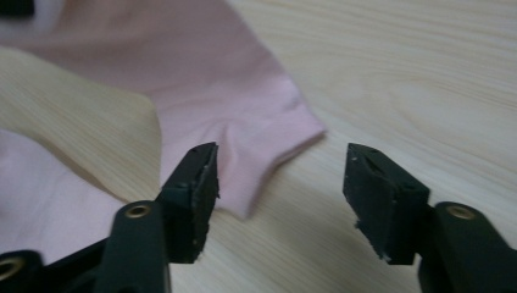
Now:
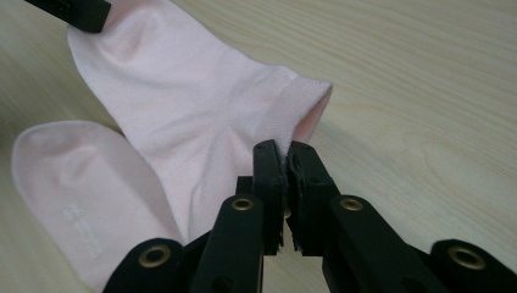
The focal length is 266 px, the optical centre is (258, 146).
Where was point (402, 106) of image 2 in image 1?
[359, 45]
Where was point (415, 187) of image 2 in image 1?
[382, 139]
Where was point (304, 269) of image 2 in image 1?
[248, 265]
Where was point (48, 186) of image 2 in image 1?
out of view
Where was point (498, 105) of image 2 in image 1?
[479, 20]
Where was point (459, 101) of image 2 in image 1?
[428, 26]
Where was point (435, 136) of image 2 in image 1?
[403, 72]
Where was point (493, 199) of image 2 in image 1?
[486, 137]
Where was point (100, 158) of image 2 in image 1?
[16, 168]
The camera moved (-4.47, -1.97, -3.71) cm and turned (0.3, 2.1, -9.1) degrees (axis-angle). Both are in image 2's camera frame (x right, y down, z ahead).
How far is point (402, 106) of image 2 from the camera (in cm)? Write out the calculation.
Match in image 1: (359, 45)
Lens distortion: small
Without the rotation = (359, 45) rotated by (-0.3, -2.1, 9.1) degrees = (362, 64)
Shift in y = 64 − 106 = -42 px
Pixels from centre = 64 − 146 = -82 px
Depth = (focal length × move down − pixels from centre × move ahead) ÷ shift = (266 × (-1.97) − (-82) × (-3.71)) ÷ (-42) = (-524.02 − 304.22) ÷ (-42) = -828.24 ÷ (-42) = 19.7 cm
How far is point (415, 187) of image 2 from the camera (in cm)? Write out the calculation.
Match in image 1: (382, 139)
Lens distortion: small
Without the rotation = (382, 139) rotated by (-0.3, -2.1, 9.1) degrees = (370, 159)
Shift in x = 370 − 415 = -45 px
Pixels from centre = 370 − 258 = 112 px
Depth = (focal length × move right − pixels from centre × move ahead) ÷ shift = (266 × (-4.47) − 112 × (-3.71)) ÷ (-45) = (-1189.02 − (-415.52)) ÷ (-45) = -773.5 ÷ (-45) = 17.2 cm
